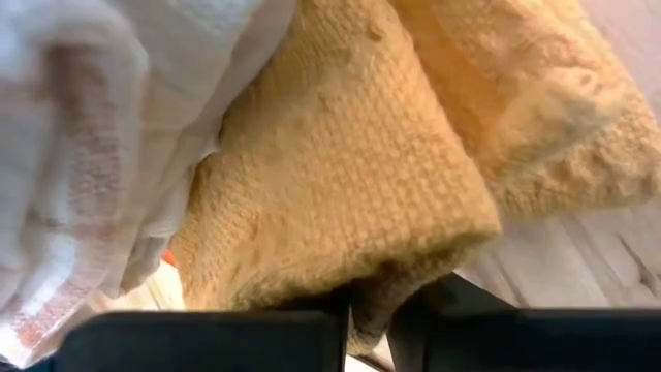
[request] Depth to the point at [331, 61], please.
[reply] 7.6cm
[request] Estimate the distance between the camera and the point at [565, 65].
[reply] 7.3cm
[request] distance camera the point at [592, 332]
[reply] 3.5cm
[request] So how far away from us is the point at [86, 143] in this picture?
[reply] 7.0cm
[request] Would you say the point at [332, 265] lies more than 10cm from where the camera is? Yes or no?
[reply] No
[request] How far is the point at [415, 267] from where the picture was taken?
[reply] 6.6cm
